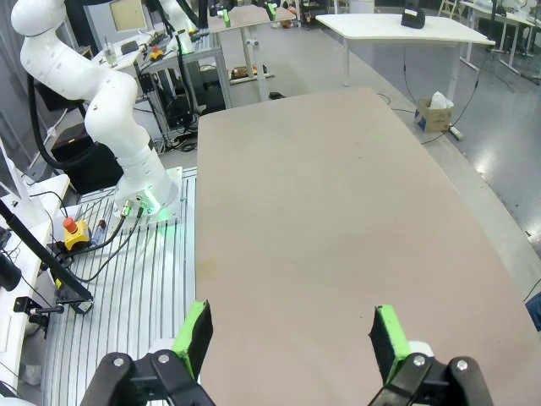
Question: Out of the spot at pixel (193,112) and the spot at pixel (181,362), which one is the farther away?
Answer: The spot at pixel (193,112).

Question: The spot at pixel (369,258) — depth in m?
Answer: 0.54m.

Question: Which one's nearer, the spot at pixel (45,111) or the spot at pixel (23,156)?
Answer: The spot at pixel (23,156).

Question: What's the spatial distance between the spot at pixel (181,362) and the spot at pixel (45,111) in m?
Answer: 4.60m.

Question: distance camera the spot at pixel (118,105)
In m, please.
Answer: 0.61m.

